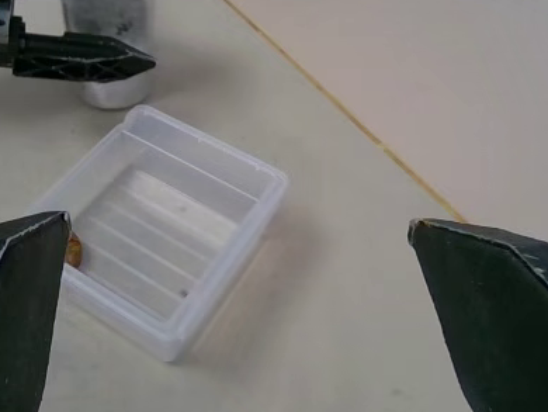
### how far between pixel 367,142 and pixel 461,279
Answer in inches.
10.1 in.

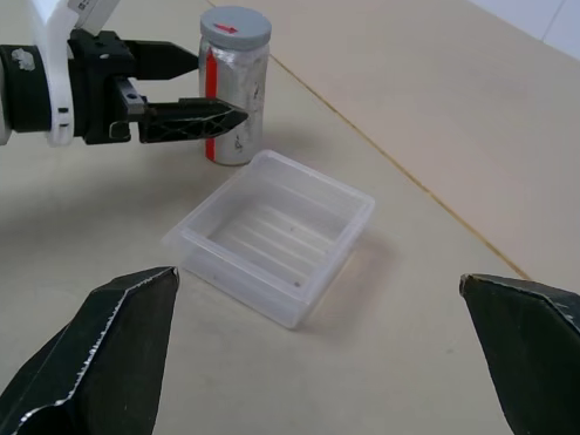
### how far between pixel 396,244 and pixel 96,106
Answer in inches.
8.7 in.

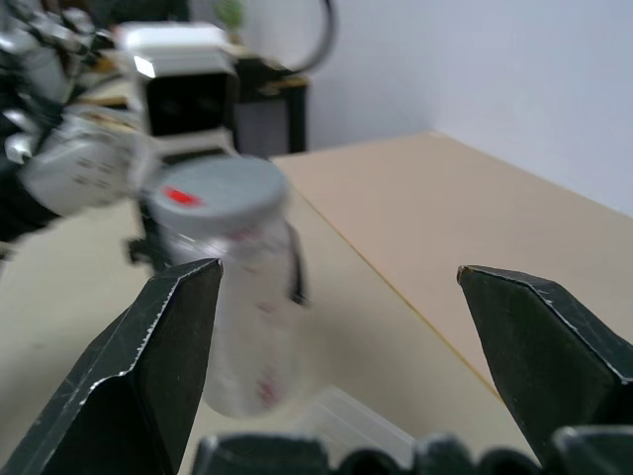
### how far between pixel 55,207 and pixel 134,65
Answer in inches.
5.1 in.

